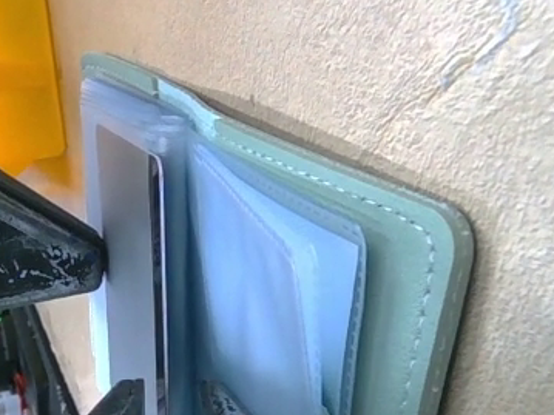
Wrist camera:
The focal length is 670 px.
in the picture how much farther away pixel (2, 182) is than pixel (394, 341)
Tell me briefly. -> I'd say 0.079 m.
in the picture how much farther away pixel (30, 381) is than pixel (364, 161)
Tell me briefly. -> I'd say 0.332 m.
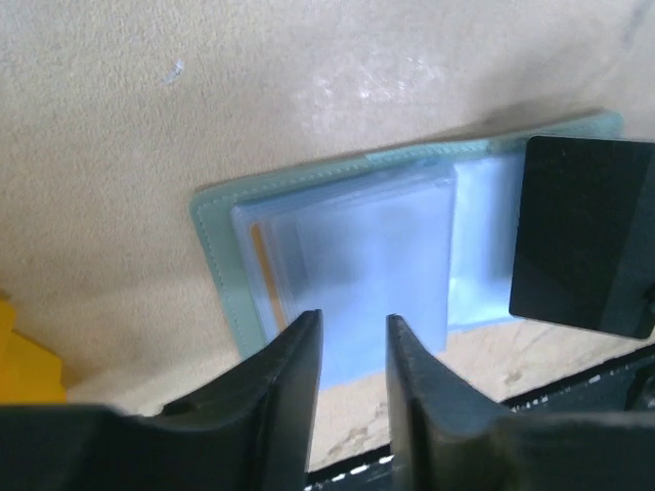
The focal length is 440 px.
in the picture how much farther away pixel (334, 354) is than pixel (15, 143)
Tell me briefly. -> I'd say 0.065 m.
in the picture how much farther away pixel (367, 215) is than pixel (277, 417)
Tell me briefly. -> I'd say 0.068 m.
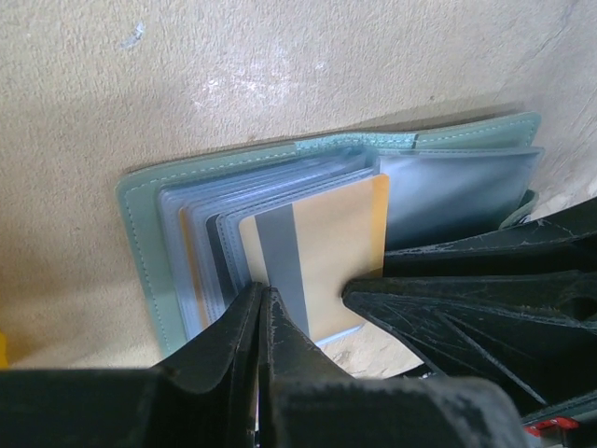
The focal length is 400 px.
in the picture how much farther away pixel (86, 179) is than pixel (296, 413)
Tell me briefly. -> I'd say 0.083 m.
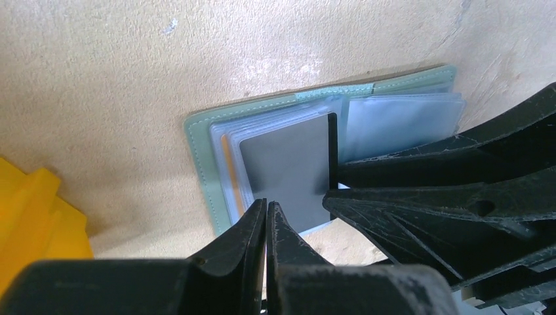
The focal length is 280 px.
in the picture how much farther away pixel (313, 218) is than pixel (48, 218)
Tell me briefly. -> I'd say 0.076 m.
